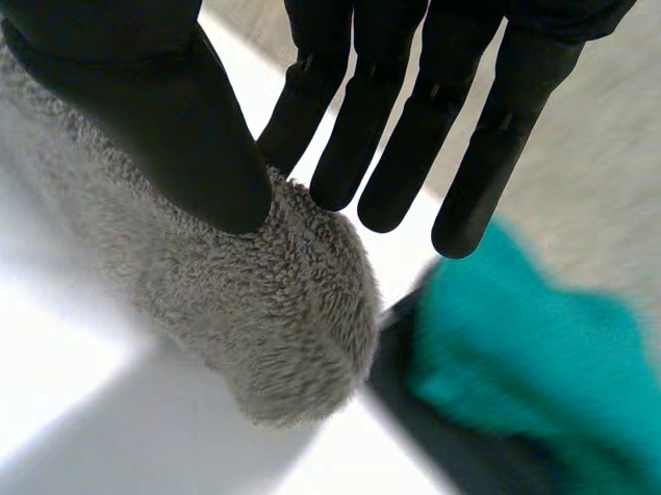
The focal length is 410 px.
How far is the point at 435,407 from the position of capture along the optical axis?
246 millimetres

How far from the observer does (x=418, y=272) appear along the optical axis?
42.5 cm

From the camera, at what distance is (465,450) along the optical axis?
0.245 meters

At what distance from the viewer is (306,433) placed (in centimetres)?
22.6

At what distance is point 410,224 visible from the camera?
1.586 ft
